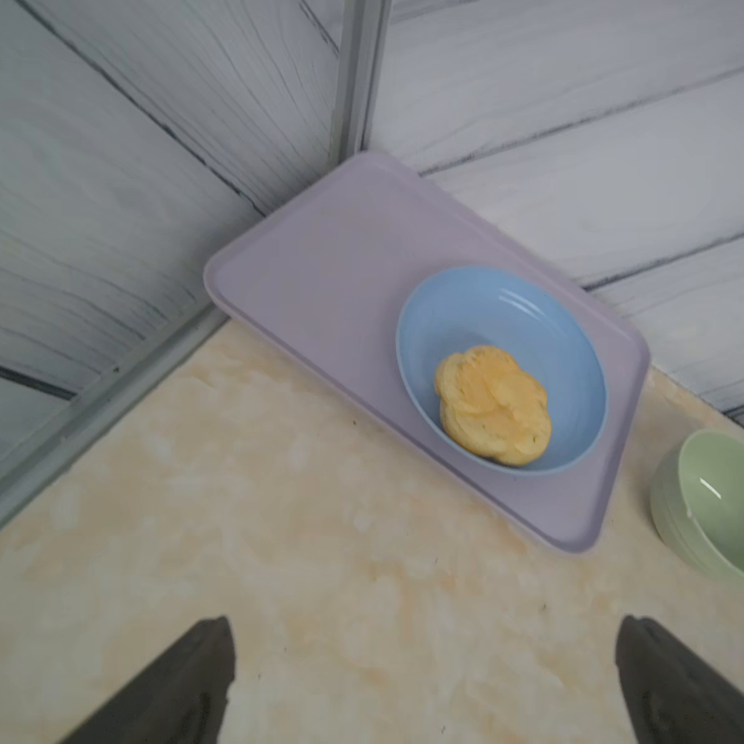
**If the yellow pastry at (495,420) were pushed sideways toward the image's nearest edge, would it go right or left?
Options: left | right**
right

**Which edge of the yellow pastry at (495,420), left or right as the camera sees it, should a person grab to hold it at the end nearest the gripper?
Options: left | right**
left

